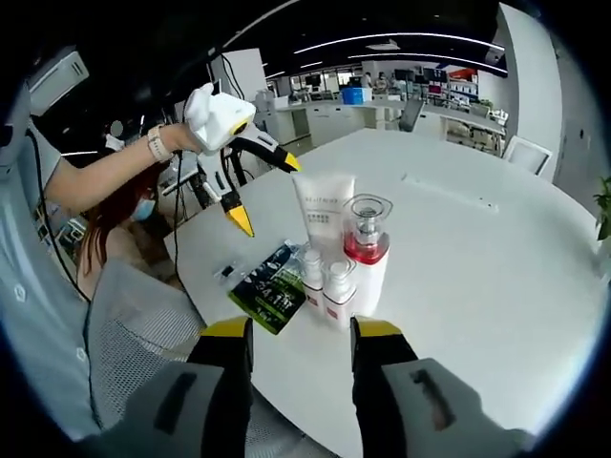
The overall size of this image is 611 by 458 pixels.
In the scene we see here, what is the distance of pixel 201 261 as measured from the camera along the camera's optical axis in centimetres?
38.5

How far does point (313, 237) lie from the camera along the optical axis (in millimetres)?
211

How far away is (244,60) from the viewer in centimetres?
306.1

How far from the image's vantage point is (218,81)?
451 millimetres

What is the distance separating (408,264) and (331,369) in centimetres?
20.0

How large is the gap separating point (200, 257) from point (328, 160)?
1.726 ft

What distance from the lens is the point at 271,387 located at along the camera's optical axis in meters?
0.183

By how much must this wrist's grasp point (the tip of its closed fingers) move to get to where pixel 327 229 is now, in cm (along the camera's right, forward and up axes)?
(1.3, 7.1, 5.4)

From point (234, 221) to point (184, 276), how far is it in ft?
0.705

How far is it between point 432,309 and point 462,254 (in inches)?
5.34

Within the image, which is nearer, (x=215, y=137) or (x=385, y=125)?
(x=215, y=137)

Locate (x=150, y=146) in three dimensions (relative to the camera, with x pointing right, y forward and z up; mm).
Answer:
(-229, 217, 123)

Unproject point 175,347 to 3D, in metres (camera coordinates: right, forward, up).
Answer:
(-0.176, 0.198, -0.164)

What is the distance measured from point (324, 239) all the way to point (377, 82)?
6006 millimetres

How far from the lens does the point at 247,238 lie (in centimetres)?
42.1

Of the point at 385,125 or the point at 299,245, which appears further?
the point at 385,125

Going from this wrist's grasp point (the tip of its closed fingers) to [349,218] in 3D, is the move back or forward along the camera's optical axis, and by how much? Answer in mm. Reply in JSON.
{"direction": "forward", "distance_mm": 42}

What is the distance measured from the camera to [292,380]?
18.9 cm

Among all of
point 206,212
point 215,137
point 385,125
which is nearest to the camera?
point 215,137

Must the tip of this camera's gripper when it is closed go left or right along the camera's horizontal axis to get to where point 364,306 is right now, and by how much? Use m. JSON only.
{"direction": "right", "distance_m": 0.060}

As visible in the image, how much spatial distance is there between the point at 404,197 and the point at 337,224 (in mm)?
333

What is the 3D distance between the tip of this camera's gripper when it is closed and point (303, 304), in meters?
0.155

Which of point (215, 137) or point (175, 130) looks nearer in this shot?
point (215, 137)

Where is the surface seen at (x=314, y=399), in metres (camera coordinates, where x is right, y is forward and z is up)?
(0.013, 0.166, -0.194)

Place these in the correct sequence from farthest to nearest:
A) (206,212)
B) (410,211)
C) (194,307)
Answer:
1. (206,212)
2. (410,211)
3. (194,307)

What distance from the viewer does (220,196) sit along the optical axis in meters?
0.239

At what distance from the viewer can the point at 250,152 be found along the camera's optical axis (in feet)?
0.914
